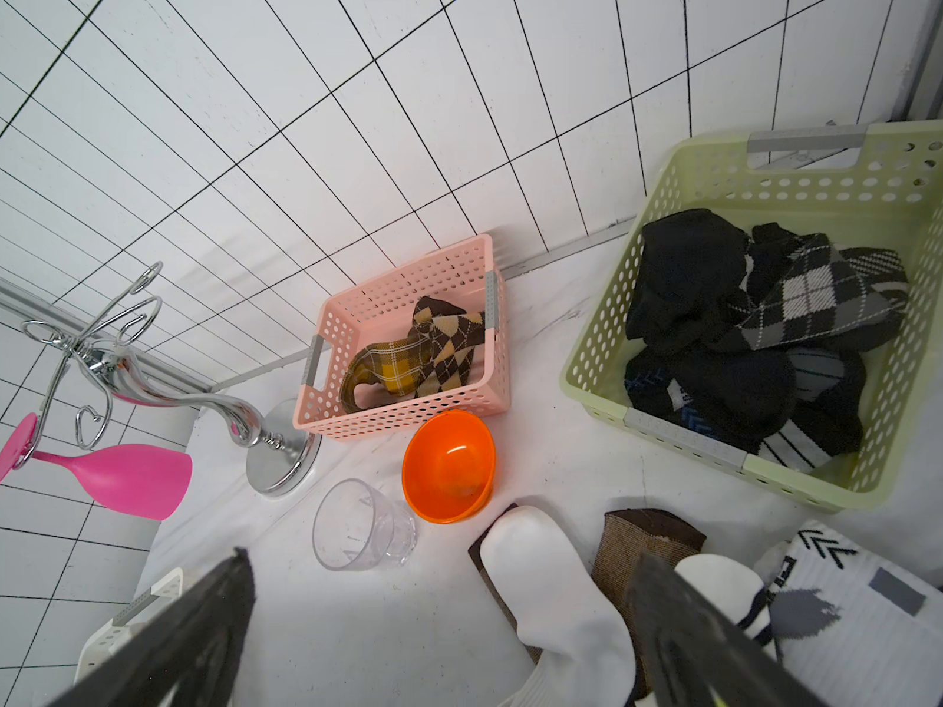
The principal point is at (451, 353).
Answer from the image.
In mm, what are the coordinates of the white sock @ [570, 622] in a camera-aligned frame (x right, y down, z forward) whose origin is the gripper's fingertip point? (96, 139, 203)
